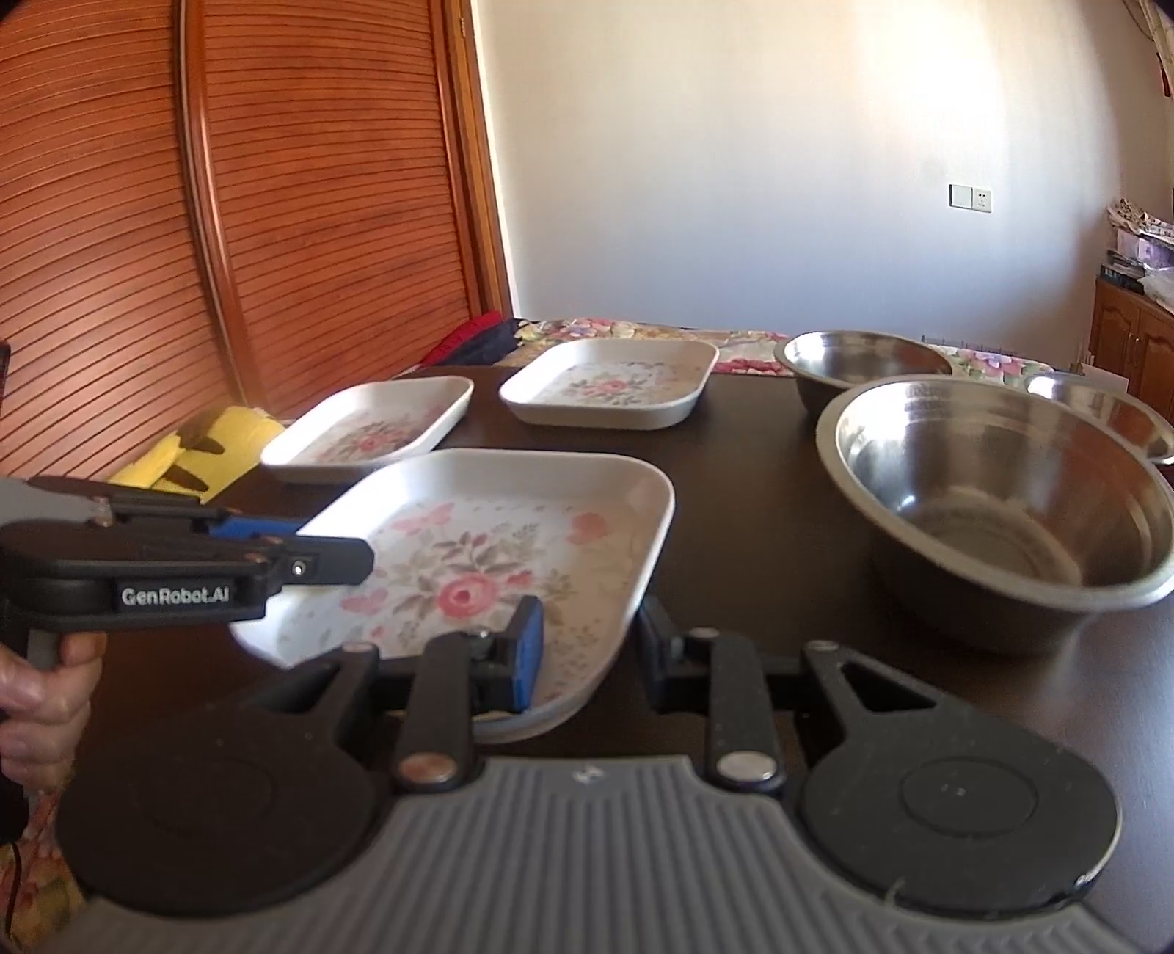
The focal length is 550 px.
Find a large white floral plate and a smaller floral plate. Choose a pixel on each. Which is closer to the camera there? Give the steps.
Large white floral plate: pixel (467, 531), depth ≈ 19.0 cm
Smaller floral plate: pixel (596, 382), depth ≈ 42.6 cm
Comparison: 19.0 < 42.6
Closer to the camera: large white floral plate
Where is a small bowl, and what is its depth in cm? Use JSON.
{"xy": [829, 362], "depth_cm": 36.0}
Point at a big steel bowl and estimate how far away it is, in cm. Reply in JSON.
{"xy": [1017, 521], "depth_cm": 21.2}
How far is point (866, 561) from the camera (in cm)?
21.6
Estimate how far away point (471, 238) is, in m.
1.268
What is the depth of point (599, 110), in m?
1.803
